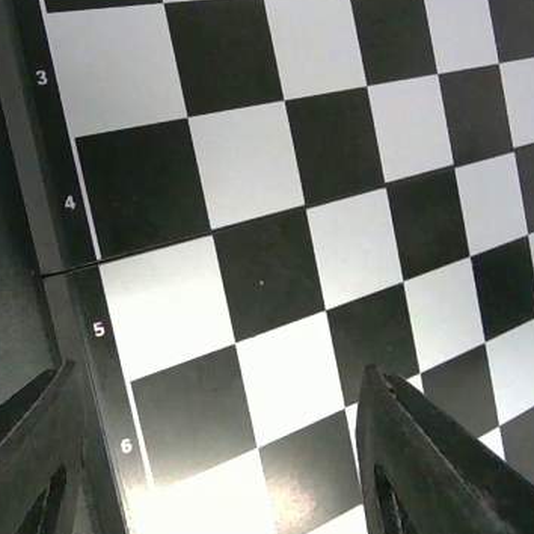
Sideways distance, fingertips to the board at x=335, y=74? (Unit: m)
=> Right 0.034 meters
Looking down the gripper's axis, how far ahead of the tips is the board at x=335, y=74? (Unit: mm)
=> 110 millimeters
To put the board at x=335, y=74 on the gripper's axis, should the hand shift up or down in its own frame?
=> Up
